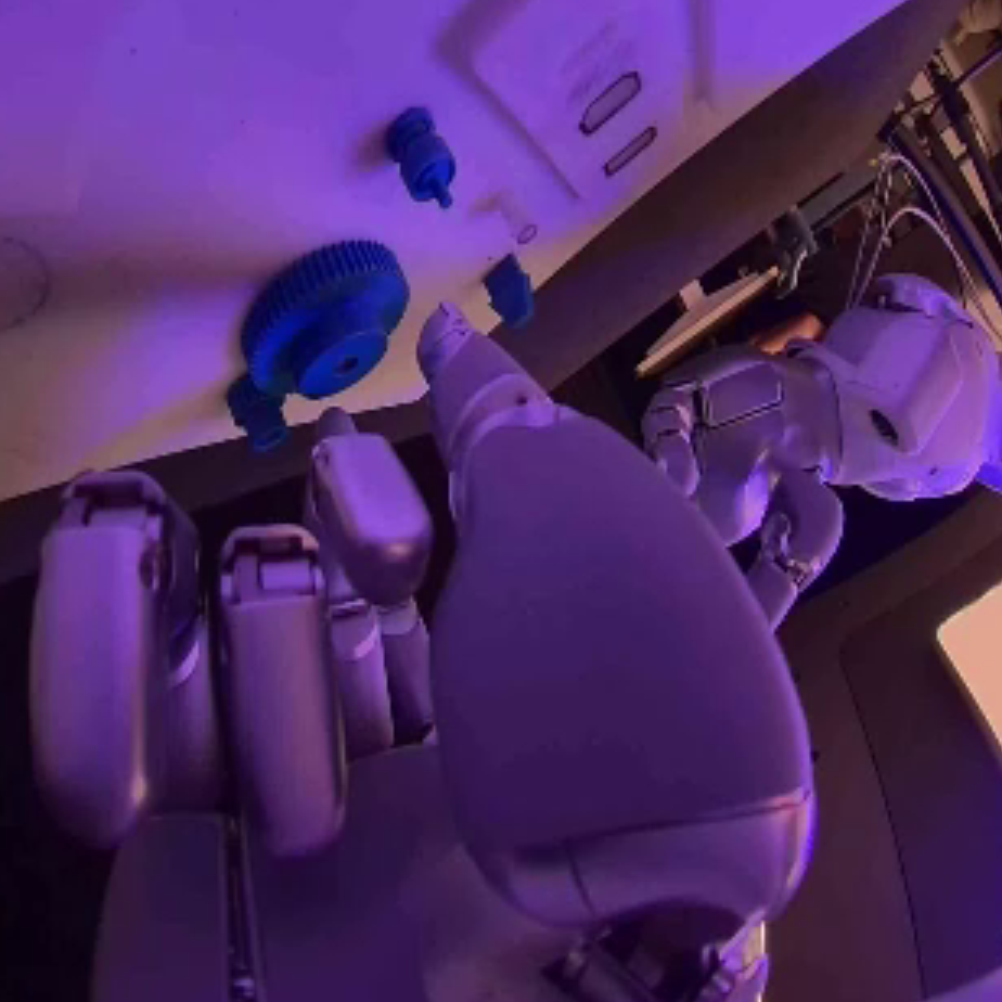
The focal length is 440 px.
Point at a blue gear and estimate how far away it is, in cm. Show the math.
Location: (320, 323)
Edge pixels: (249, 359), (404, 282)
Apparent size = √((404 − 249)² + (359 − 282)²) = 173 px
Actual size ≈ 5.4 cm
Distance from the camera = focal length × actual size / apparent size = 440 × 5.4 / 173 = 13.7 cm
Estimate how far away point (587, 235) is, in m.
0.224
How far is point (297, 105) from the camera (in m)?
0.074
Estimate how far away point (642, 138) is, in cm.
14.0
